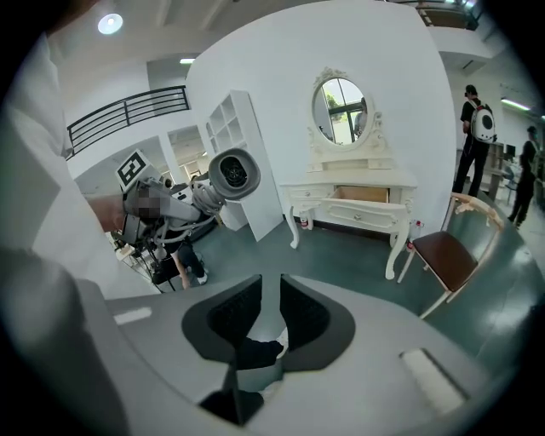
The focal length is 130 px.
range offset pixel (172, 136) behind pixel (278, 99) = 5.5 feet
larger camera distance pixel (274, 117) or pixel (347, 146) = Pixel (274, 117)
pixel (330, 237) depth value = 4.7 feet
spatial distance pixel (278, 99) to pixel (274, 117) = 0.7 feet
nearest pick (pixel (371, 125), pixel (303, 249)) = Pixel (371, 125)
